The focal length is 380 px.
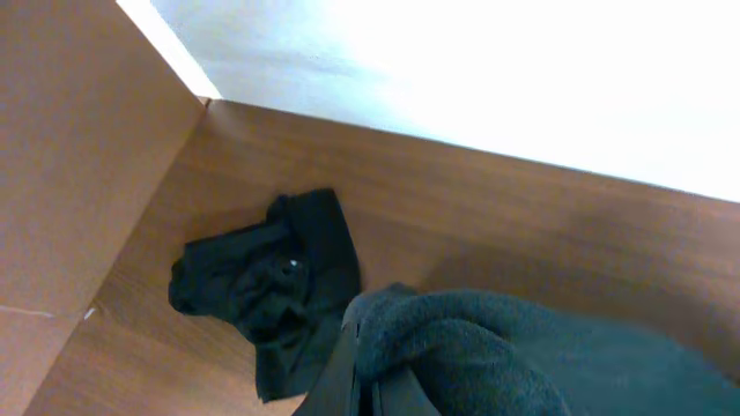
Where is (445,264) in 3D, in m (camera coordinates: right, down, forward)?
(0.103, 0.077, 0.523)

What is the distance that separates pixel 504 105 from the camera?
0.49 m

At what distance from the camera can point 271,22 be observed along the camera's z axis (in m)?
0.50

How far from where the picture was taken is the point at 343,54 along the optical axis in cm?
50.3

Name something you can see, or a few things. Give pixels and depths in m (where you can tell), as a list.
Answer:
- cloth [520,348]
- white wall [463,69]: 0.456 m
- brown cardboard wall [81,151]: 0.512 m

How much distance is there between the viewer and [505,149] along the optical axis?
22.37 inches

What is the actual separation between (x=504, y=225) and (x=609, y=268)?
14.2cm

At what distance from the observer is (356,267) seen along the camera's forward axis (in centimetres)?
53.6

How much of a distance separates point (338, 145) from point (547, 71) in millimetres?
337

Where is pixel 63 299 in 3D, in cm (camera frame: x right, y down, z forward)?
(-44.7, 13.2, 53.8)

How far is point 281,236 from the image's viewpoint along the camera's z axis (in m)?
0.54

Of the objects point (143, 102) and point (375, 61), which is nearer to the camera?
point (375, 61)

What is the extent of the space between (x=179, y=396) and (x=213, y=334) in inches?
3.45

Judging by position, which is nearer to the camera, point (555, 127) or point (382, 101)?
point (555, 127)

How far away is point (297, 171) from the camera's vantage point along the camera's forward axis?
0.62 metres

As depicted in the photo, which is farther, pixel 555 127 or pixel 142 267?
pixel 142 267

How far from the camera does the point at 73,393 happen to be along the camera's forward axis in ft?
1.72

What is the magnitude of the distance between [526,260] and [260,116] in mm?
510
